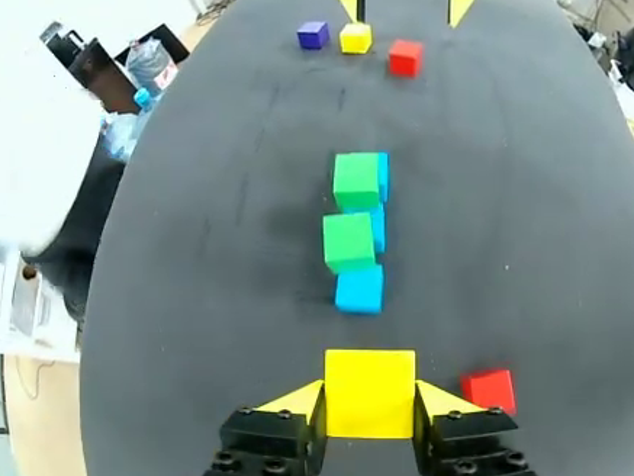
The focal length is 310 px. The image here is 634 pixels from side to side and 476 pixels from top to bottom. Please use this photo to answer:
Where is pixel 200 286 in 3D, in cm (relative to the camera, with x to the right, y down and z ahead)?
(-11.0, 4.3, 27.0)

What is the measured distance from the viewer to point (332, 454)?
19.3 centimetres

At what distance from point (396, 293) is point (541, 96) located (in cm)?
30.0

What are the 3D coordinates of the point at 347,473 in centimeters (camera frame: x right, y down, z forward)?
(1.6, 18.2, 18.5)

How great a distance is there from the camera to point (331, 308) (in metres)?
0.235

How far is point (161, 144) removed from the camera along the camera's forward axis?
1.186ft

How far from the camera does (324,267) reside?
24.8 cm

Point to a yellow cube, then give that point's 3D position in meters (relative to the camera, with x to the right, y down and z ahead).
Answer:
(370, 391), at (0.018, 0.056, 0.100)

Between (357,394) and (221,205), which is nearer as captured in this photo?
(357,394)

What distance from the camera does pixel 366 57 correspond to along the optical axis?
1.098ft

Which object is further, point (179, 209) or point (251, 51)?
point (251, 51)

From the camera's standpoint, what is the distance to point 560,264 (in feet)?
0.653

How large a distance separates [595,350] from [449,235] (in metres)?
0.171

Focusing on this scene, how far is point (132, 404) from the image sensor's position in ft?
0.809

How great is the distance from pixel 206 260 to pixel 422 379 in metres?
0.216

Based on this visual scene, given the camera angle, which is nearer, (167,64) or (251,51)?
(251,51)

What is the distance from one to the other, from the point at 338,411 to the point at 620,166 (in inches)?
15.11

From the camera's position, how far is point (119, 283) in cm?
30.0
